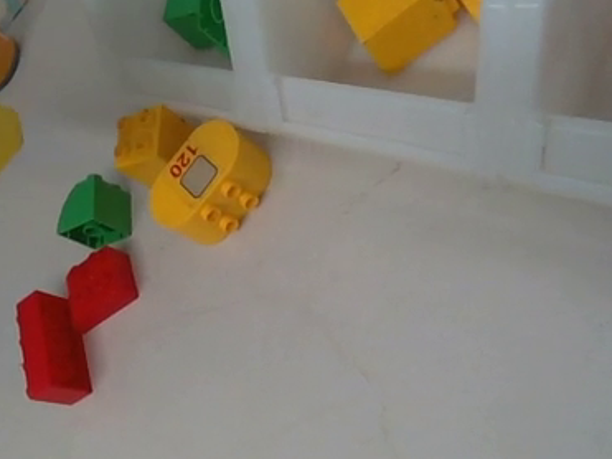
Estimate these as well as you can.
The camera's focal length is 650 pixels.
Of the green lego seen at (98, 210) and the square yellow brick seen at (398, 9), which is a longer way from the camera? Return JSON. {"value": "green lego"}
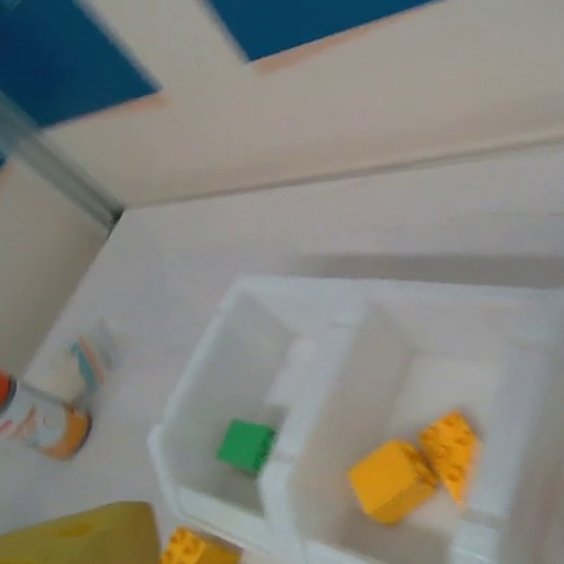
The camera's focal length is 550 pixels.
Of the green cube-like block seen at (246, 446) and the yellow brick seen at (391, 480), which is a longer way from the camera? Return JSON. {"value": "green cube-like block"}
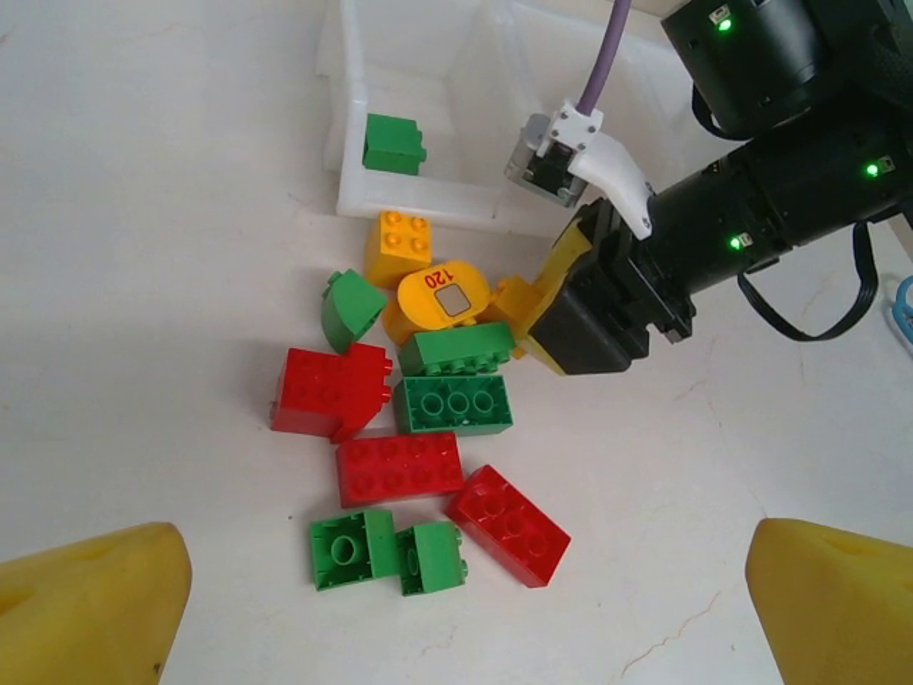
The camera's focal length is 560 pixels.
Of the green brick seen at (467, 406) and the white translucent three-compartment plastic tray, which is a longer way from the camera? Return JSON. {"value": "white translucent three-compartment plastic tray"}
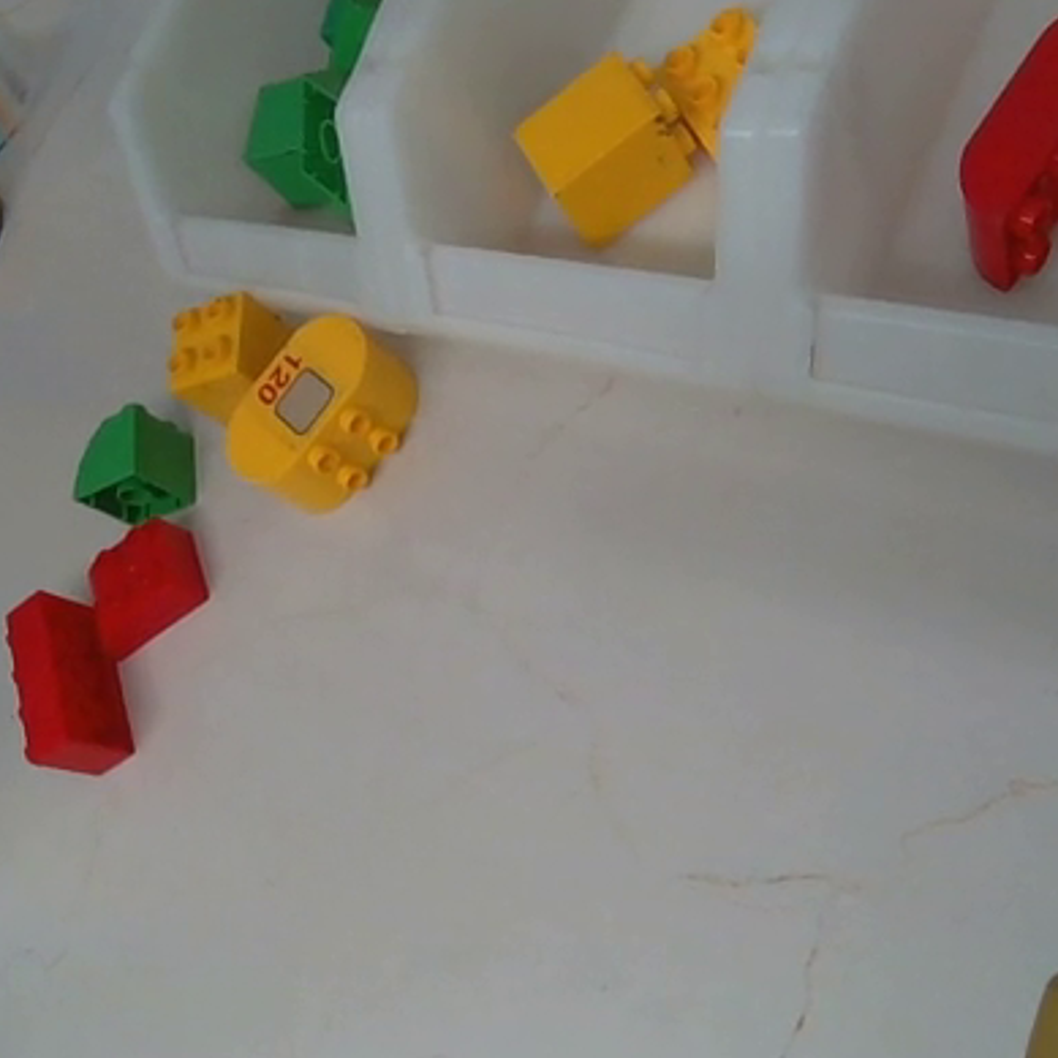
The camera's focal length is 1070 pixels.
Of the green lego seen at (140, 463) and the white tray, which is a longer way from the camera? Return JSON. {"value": "green lego"}
